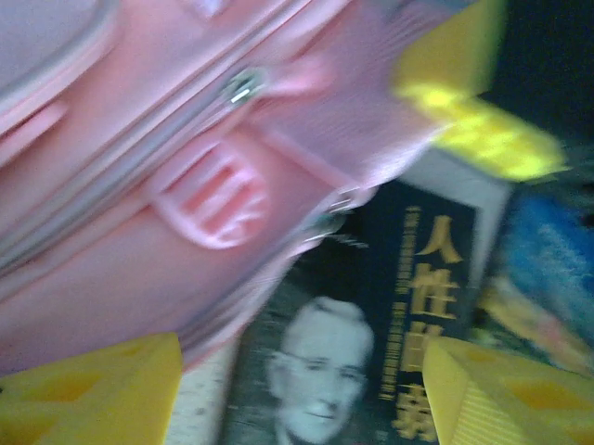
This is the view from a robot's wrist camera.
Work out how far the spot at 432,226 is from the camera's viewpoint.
roughly 23.8 cm

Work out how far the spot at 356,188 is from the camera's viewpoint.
roughly 13.0 cm

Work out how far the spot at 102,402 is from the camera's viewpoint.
roughly 6.1 cm

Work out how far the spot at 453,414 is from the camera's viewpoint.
roughly 7.7 cm

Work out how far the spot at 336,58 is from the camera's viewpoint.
roughly 14.0 cm

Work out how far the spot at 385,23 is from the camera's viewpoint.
roughly 14.3 cm

